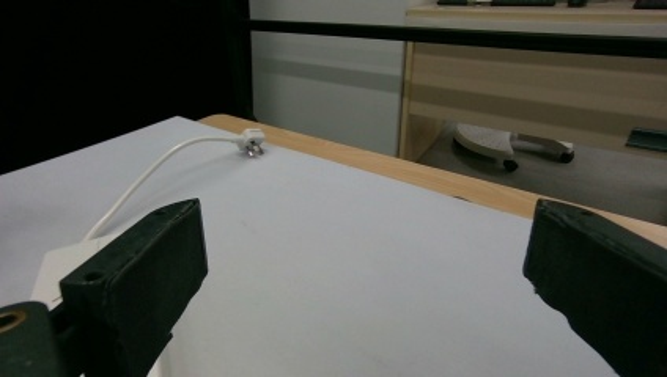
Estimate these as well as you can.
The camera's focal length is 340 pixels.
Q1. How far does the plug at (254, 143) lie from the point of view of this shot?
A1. 0.500 meters.

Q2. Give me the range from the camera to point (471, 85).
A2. 1.292 meters.

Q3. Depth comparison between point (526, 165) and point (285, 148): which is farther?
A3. Point (526, 165).

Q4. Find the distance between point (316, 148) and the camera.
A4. 0.561 meters.

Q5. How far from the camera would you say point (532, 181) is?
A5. 1.523 meters.

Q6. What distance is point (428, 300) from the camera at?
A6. 0.276 meters.

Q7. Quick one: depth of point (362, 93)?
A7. 1.508 meters.

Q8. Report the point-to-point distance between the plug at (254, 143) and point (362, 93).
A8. 1.098 meters.

